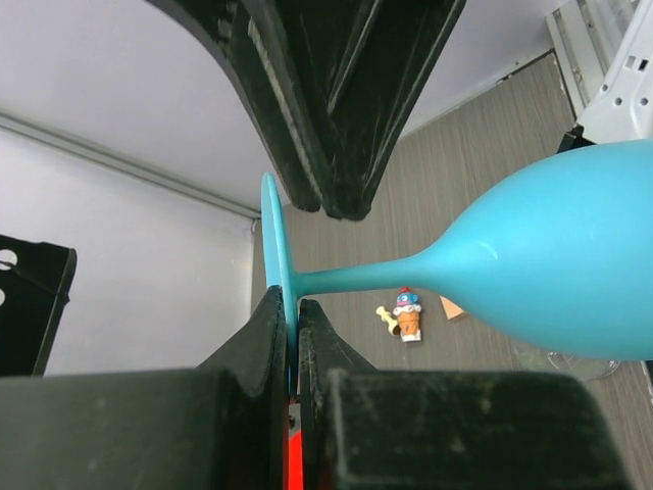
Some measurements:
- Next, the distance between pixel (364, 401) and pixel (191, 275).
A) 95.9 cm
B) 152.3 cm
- A)
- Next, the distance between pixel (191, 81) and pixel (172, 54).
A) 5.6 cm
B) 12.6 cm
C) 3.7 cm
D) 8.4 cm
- A)
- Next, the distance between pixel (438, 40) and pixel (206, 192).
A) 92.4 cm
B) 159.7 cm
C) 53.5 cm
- A)
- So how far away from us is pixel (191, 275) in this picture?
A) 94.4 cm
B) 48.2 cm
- A)
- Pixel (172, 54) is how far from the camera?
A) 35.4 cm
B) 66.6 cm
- B)
